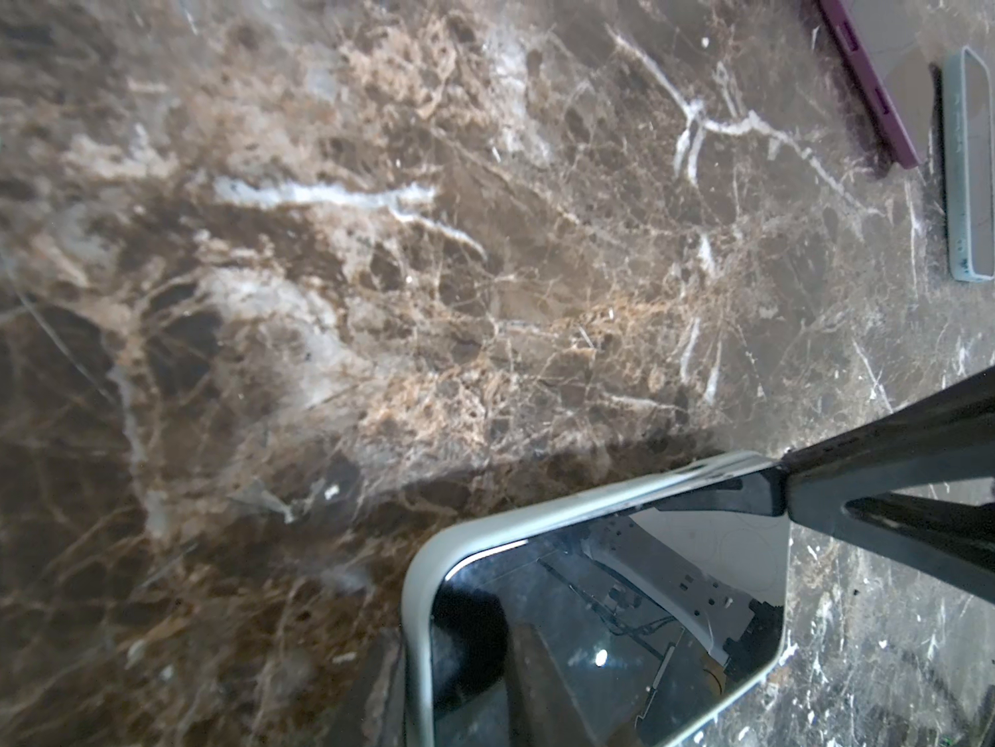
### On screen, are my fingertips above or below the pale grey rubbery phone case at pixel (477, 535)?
below

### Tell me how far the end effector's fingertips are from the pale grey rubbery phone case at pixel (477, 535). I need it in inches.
1.0

